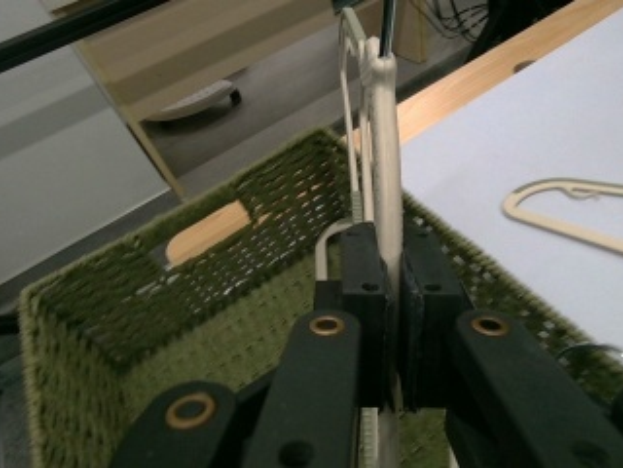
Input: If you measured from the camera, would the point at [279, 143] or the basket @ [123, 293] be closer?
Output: the basket @ [123, 293]
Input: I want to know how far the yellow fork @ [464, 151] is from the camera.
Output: not found
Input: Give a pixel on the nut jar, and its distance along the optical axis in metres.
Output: not in the image
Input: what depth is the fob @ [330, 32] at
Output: not in frame
